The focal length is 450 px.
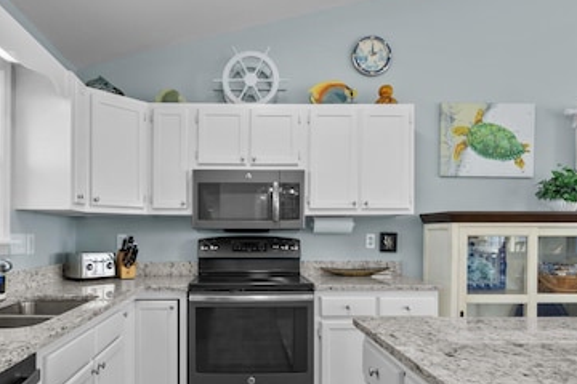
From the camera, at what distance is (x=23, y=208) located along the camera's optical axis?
234cm

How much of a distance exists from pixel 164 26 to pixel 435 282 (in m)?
2.56

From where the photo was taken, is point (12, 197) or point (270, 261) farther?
point (270, 261)

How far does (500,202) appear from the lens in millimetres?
3596

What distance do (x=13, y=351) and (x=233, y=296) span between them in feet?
5.17

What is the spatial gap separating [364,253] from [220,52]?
1.86 m

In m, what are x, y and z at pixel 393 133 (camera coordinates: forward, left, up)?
(3.17, -0.69, 0.37)

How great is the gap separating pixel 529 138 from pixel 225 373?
2.82 m

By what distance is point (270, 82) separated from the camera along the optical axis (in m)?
3.40

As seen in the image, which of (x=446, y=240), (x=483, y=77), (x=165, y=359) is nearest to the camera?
(x=165, y=359)

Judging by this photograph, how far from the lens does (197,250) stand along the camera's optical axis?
10.6 ft

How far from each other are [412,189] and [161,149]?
1719 millimetres

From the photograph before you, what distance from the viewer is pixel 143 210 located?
9.60 feet

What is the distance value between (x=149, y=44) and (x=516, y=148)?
282 centimetres

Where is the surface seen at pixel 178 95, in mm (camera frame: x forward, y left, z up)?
(3133, 770, 655)

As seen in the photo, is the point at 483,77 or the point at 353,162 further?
the point at 483,77

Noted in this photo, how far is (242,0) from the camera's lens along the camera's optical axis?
3143 mm

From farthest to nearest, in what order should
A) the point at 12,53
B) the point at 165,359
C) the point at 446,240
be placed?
the point at 446,240, the point at 165,359, the point at 12,53

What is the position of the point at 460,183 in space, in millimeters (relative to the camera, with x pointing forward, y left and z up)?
(3579, -1280, 43)

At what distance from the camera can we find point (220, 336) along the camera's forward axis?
2562mm

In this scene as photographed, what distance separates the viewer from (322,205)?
309 centimetres

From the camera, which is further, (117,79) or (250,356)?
(117,79)

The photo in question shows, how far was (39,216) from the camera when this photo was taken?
2.61 metres
